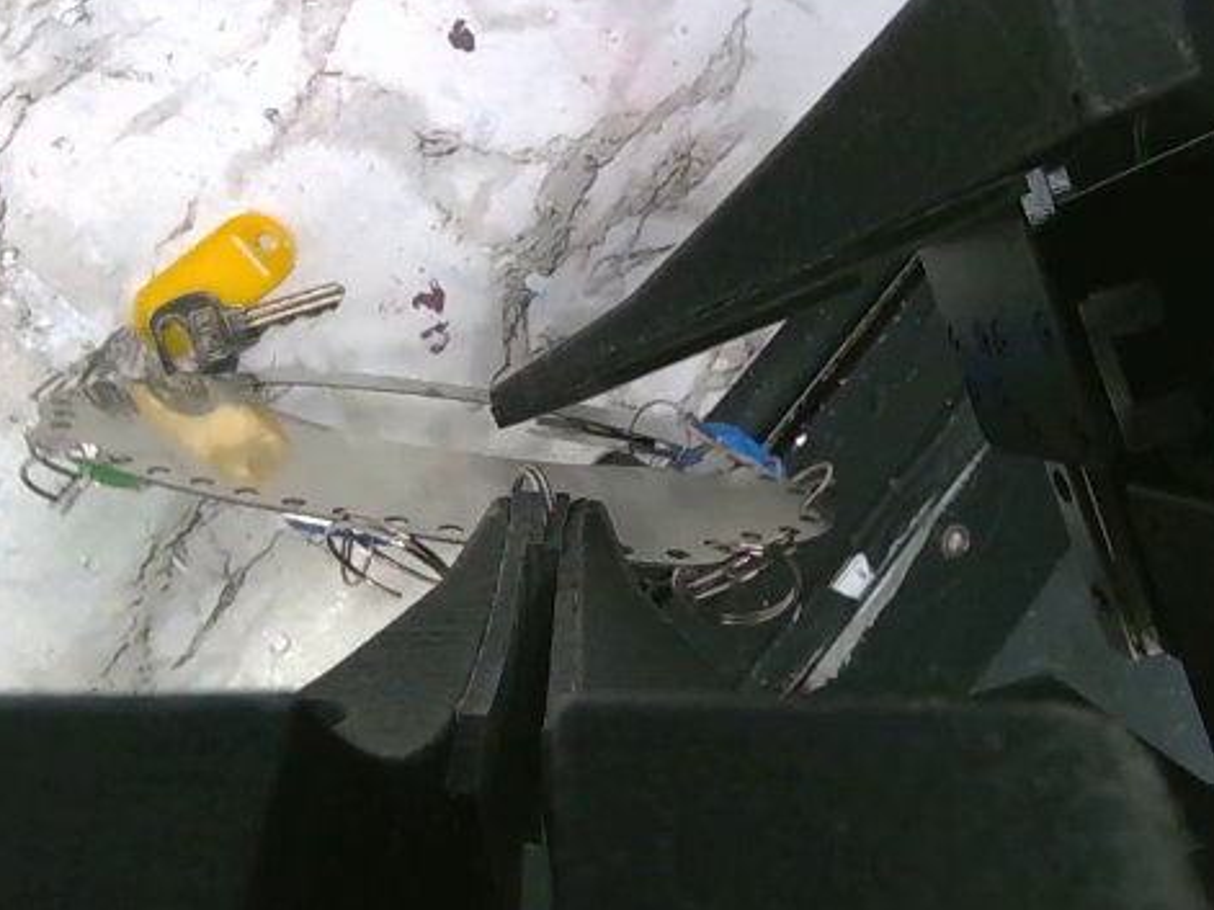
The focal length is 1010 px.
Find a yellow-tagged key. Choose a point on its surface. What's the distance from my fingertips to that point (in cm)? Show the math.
Where the fingertips would meet: pixel (552, 522), depth ≈ 14.9 cm
Yellow-tagged key: pixel (248, 253), depth ≈ 28.2 cm
Forward = object depth - fingertip depth = 28.2 - 14.9 = 13.3 cm
Right of the fingertips ≈ -9.1 cm
Down from the fingertips ≈ -5.8 cm
Straight-line distance = sqrt(forward^2 + right^2 + down^2) = sqrt(13.3^2 + (-9.1)^2 + (-5.8)^2) = 17.1 cm
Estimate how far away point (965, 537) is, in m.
0.374
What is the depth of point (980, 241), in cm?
14.7
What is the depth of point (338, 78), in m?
0.291
